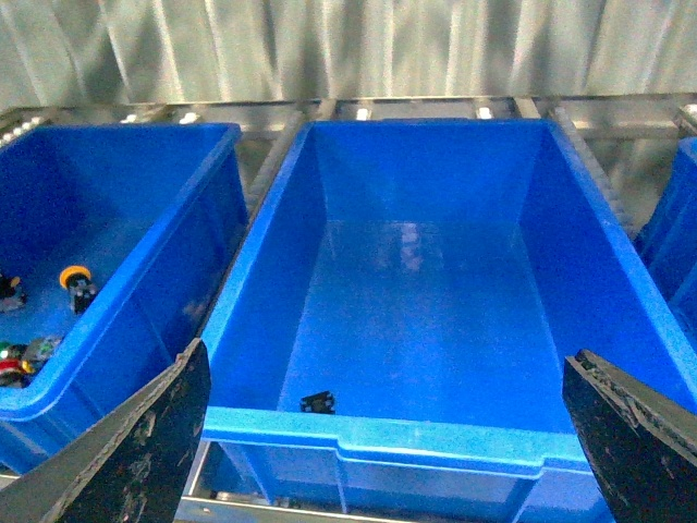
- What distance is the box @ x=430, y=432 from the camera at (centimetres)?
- 26.4 cm
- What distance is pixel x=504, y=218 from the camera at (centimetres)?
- 72.3 cm
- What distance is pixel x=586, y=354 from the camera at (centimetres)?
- 9.3 cm
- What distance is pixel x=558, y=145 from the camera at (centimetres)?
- 56.8 cm
